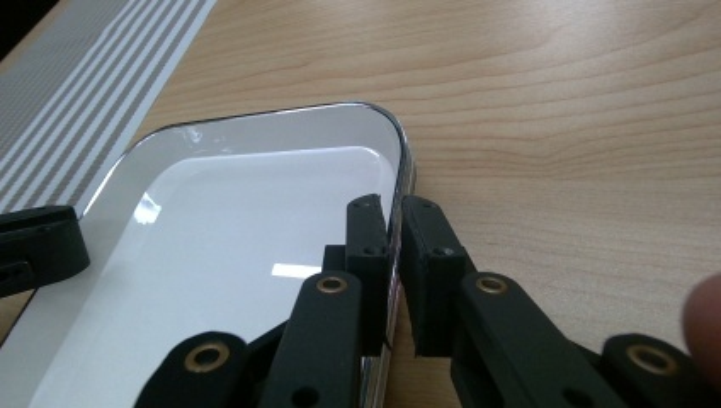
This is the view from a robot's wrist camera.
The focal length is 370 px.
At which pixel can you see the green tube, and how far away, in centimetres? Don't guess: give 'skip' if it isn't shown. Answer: skip
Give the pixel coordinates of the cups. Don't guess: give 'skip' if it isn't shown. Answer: skip
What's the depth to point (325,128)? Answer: 15.2 cm
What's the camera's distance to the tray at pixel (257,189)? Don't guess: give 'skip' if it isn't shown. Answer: 17.2 cm
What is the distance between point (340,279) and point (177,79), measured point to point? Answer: 26.0 cm
